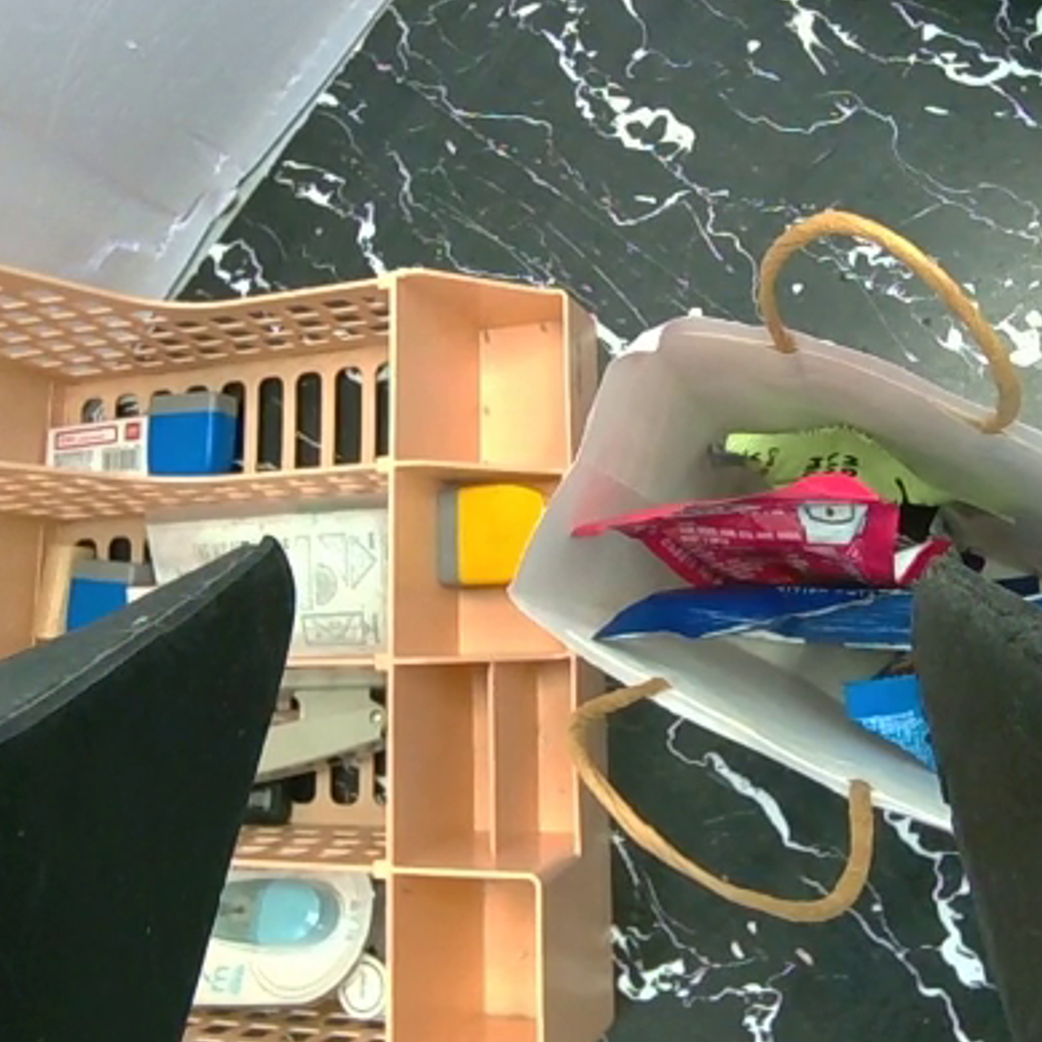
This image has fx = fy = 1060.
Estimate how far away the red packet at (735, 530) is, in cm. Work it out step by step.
Real size ≈ 9.0 cm
Edges: (574, 530), (896, 530)
Size in pixels = 896 - 574 = 322 px
Distance from the camera = focal length × real size / size in pixels = 1060 × 9.0 / 322 = 29.6 cm
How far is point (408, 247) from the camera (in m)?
0.552
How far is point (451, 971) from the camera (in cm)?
44.2
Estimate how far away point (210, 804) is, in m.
0.121
